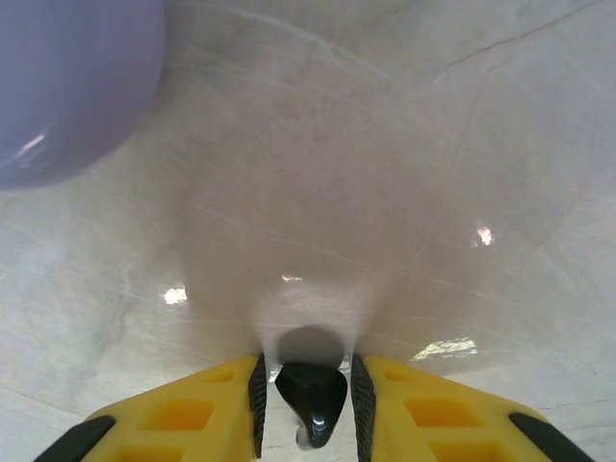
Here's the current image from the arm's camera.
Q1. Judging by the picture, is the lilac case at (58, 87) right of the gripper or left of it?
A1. left

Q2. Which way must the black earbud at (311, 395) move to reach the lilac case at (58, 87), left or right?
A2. left

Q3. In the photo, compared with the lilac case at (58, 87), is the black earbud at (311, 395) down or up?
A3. down

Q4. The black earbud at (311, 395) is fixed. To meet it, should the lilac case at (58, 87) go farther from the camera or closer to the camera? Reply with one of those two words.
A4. farther

